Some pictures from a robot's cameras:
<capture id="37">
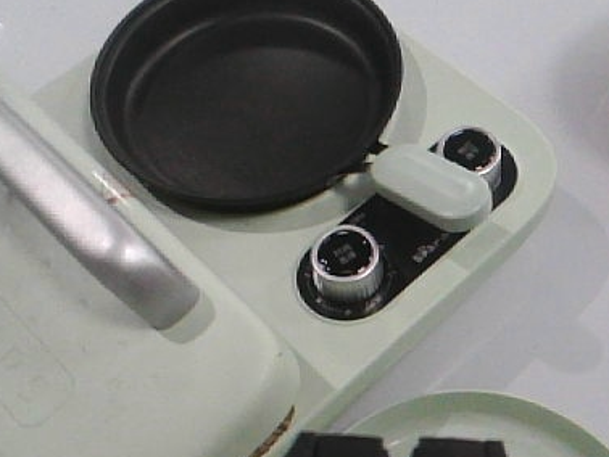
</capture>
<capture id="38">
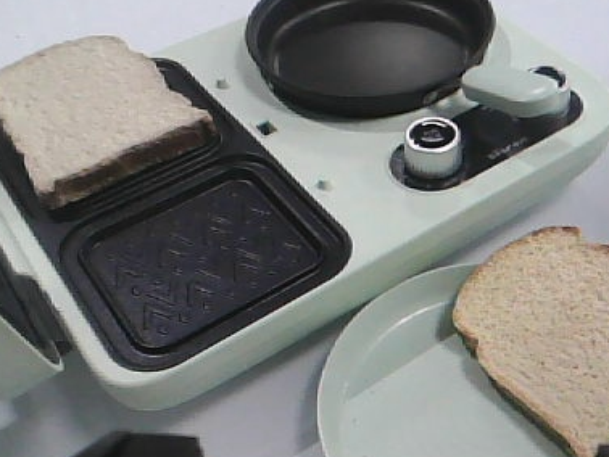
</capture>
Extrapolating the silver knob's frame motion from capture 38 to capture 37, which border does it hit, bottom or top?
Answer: bottom
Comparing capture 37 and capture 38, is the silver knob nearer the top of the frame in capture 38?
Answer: yes
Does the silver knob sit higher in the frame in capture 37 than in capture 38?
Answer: no
